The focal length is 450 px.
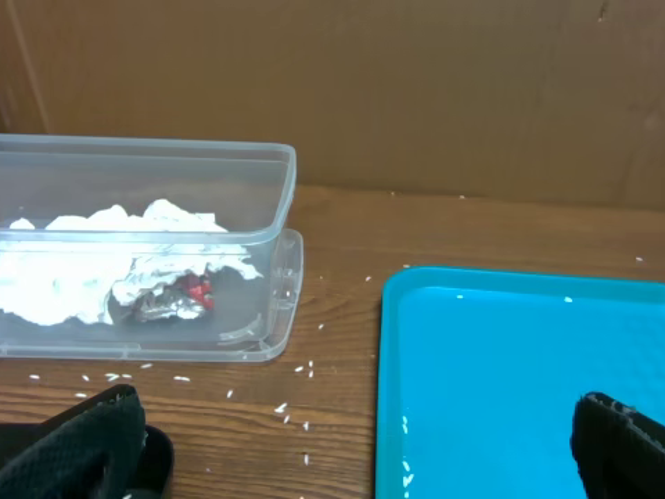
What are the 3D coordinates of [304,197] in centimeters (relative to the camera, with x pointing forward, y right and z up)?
(59.1, -3.6, 6.8)

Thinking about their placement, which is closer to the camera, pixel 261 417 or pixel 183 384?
pixel 261 417

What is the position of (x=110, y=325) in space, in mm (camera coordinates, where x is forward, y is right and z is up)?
(349, -167, -57)

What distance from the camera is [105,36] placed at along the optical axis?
57.0cm

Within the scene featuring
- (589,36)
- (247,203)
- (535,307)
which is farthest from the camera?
(589,36)

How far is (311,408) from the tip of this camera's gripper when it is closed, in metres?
0.216

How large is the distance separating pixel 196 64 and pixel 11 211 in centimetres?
26.5

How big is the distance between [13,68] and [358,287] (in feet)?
1.814

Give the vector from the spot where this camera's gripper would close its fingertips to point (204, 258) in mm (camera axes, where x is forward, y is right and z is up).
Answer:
(201, -87, 28)

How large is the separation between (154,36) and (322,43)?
0.206m

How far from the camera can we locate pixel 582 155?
56.2 cm

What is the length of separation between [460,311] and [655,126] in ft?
1.274

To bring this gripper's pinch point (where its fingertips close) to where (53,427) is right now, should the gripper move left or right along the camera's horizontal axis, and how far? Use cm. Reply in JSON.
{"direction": "left", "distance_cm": 4.9}

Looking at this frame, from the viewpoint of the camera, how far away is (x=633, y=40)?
489mm

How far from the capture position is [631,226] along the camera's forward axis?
0.542m

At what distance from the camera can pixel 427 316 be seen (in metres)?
0.378

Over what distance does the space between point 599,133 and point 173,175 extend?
50.5 cm

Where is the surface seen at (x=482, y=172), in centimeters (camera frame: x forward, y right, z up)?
(59.0, 20.1, 10.3)

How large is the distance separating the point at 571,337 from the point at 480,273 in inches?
3.72

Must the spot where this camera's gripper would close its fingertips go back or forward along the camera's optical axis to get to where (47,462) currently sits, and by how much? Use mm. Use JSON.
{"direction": "back", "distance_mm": 25}

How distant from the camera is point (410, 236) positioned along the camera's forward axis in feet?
1.655

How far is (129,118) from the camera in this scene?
62.0 cm

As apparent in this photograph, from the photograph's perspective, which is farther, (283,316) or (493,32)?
(493,32)

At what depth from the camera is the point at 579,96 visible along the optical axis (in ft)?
1.726

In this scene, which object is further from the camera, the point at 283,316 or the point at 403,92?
the point at 403,92

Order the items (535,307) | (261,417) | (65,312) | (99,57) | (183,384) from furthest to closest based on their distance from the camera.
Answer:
(99,57) > (535,307) > (65,312) > (183,384) > (261,417)

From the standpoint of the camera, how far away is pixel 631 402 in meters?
0.299
